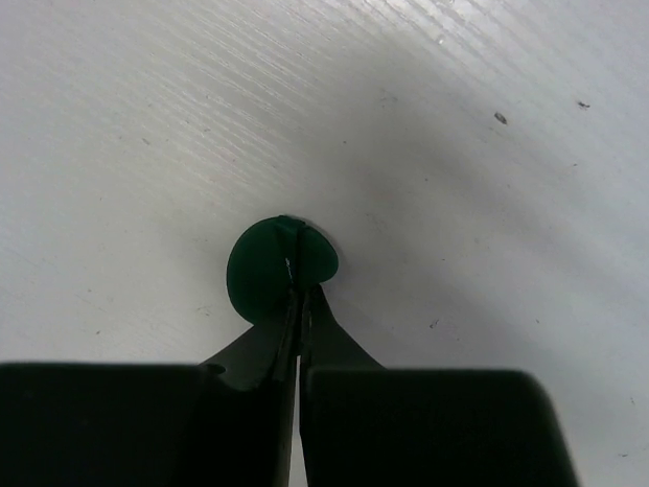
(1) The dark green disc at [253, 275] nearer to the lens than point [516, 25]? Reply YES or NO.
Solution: NO
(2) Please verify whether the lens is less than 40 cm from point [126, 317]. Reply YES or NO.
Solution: YES
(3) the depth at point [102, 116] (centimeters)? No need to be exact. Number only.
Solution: 13
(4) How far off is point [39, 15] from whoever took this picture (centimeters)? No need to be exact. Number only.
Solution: 12
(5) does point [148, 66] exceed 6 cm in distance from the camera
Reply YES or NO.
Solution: YES
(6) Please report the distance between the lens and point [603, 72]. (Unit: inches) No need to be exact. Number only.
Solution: 4
